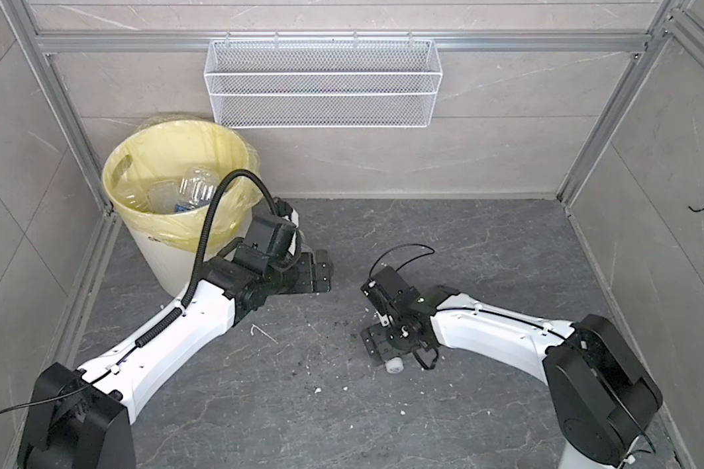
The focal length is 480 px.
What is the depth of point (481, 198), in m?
1.247
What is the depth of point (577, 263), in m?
1.109
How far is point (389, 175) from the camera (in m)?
1.223
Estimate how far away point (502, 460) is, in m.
0.831
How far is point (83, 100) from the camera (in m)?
1.064
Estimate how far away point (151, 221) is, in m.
0.798
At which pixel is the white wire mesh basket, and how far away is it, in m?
(277, 71), 0.999 m
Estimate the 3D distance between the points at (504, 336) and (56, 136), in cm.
100.0
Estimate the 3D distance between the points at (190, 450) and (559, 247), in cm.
92.3
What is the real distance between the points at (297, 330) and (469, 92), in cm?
63.0
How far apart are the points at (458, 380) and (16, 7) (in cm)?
106.9
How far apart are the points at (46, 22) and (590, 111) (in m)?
1.147
